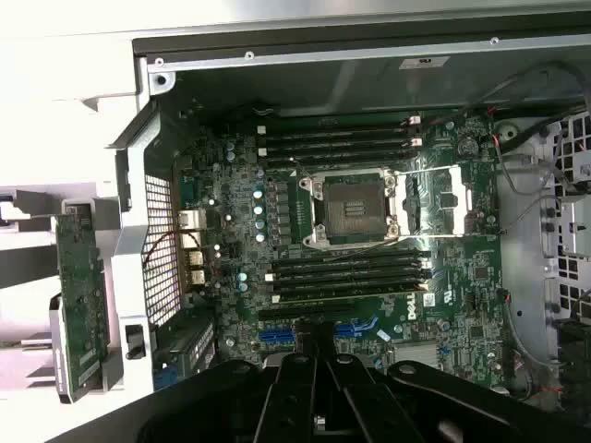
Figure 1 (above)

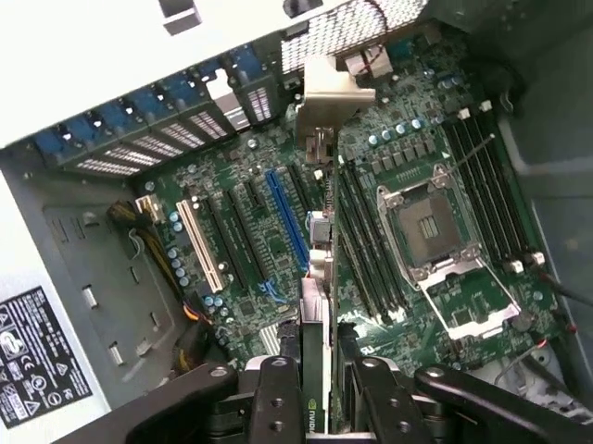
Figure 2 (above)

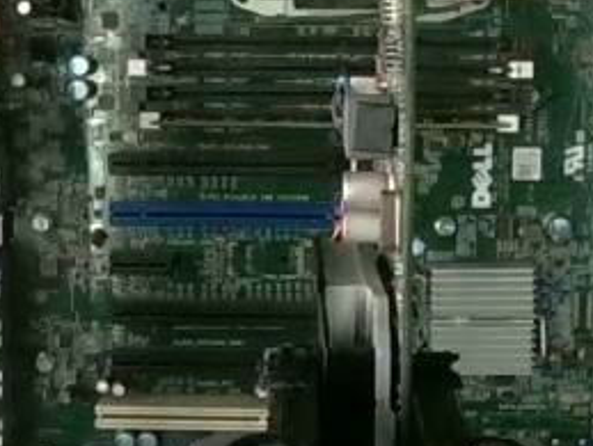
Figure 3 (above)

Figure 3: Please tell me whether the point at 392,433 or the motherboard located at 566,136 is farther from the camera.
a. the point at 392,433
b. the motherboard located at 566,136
b
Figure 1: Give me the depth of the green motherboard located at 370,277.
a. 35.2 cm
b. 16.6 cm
a
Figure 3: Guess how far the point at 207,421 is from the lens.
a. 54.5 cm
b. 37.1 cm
b
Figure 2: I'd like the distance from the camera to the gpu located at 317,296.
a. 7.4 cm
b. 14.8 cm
b
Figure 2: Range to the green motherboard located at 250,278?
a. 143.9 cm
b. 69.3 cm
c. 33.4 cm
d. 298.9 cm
c
